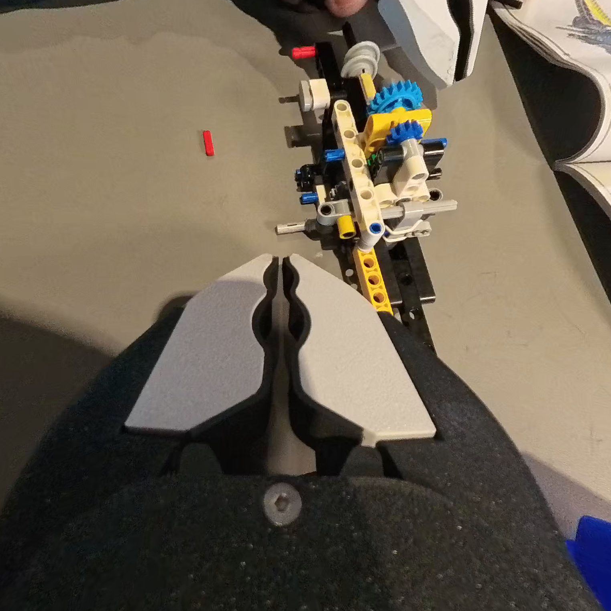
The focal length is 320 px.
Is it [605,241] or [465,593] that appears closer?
[465,593]

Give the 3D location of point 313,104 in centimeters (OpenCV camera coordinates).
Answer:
(0.3, -9.5, 14.5)

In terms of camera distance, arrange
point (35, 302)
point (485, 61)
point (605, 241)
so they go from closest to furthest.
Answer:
point (35, 302)
point (605, 241)
point (485, 61)

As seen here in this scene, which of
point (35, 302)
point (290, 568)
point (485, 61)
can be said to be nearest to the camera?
point (290, 568)

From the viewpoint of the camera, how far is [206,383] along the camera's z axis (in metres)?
0.073

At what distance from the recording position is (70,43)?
0.182m

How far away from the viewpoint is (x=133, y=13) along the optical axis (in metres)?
0.194

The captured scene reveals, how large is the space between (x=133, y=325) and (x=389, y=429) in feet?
0.413

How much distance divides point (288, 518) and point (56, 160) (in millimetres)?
206

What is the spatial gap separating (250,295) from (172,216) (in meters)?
0.092

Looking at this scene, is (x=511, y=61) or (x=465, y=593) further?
(x=511, y=61)

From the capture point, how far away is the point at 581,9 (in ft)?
0.736

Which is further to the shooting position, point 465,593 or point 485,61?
point 485,61

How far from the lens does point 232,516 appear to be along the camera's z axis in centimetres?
5.0

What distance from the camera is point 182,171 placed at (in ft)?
0.555

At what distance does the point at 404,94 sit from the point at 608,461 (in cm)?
17.8

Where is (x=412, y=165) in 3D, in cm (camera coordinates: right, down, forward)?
(3.9, -5.3, 12.0)

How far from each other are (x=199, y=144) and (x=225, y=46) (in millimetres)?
80

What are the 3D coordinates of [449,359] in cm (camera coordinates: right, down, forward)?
(6.6, 2.4, 16.1)

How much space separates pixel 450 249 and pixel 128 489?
0.172 m

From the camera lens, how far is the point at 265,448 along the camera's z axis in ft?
0.463

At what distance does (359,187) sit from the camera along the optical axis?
0.133m

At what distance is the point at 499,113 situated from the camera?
204 mm
